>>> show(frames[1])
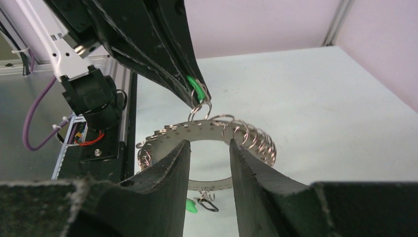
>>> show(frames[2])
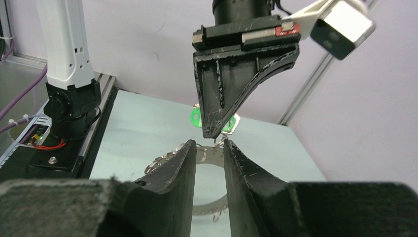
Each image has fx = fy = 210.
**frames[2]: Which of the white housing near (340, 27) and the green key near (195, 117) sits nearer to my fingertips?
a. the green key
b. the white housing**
a.

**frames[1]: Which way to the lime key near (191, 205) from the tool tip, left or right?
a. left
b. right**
a.

